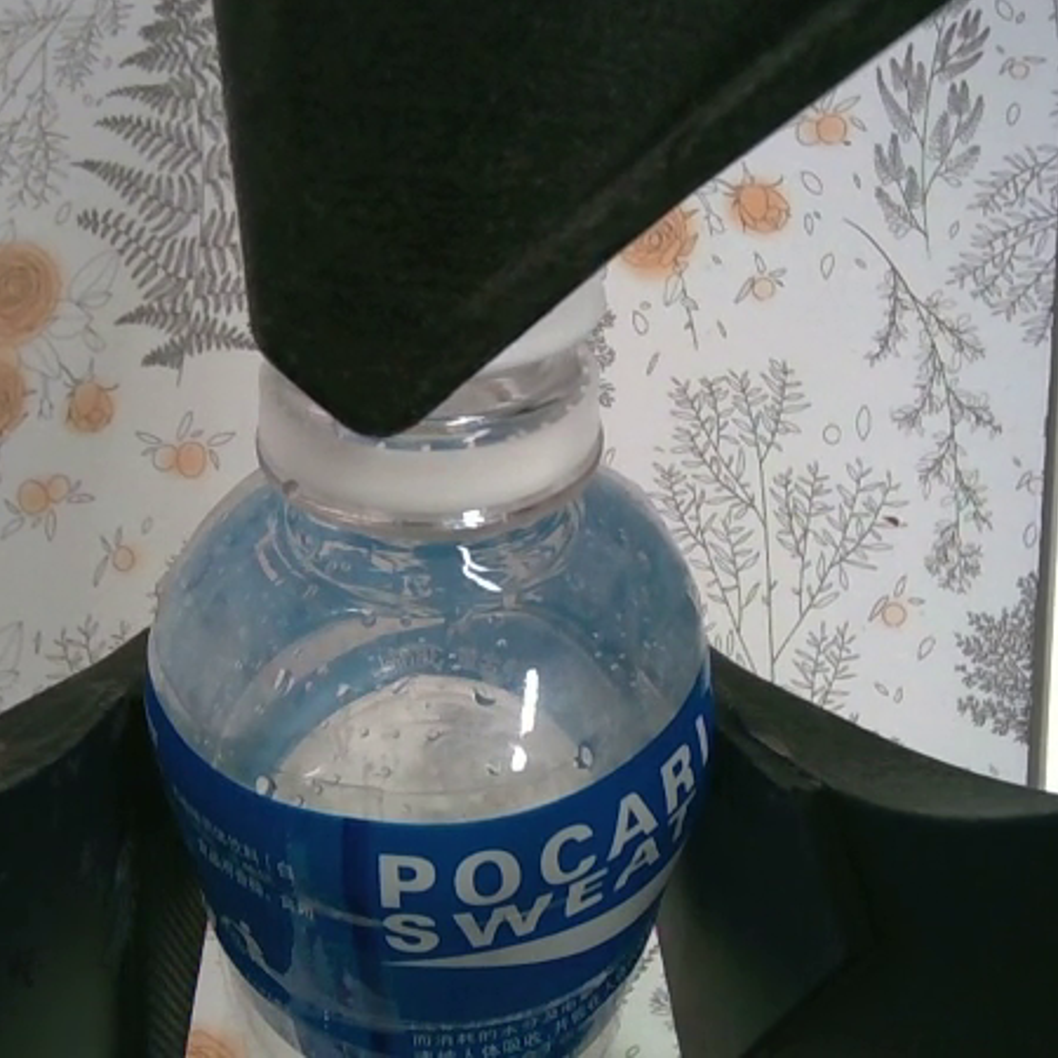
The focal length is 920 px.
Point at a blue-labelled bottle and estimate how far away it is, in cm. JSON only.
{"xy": [429, 824], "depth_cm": 7.9}
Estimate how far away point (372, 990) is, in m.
0.088
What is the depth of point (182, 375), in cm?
33.7
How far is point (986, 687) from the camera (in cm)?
29.5
